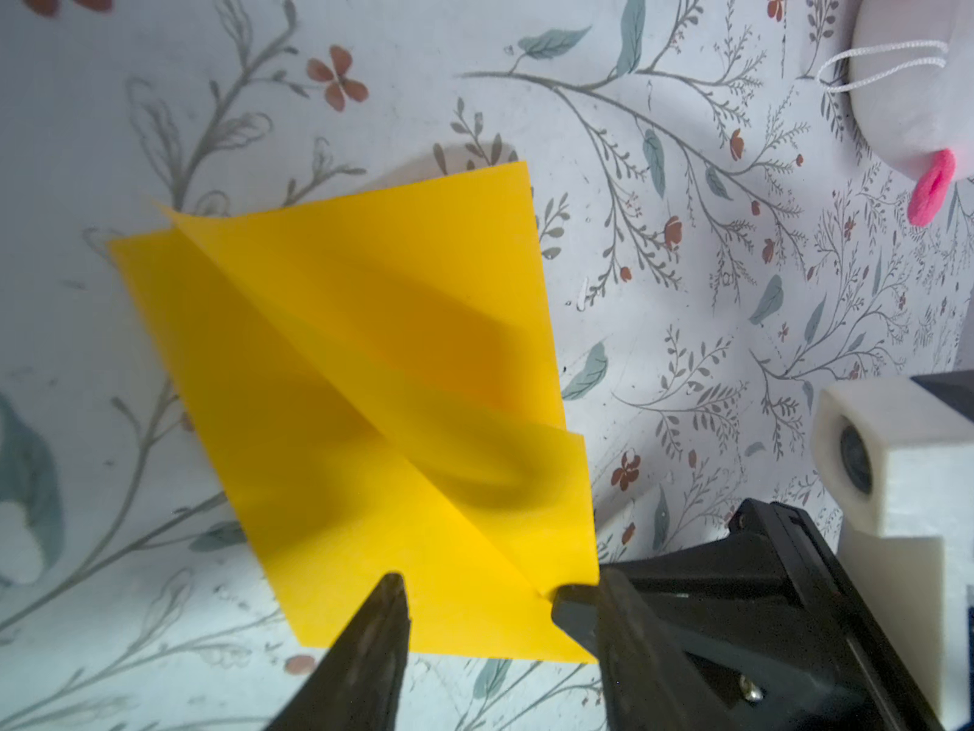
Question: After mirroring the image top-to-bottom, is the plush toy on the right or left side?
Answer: right

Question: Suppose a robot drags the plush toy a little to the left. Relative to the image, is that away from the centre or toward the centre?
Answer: toward the centre

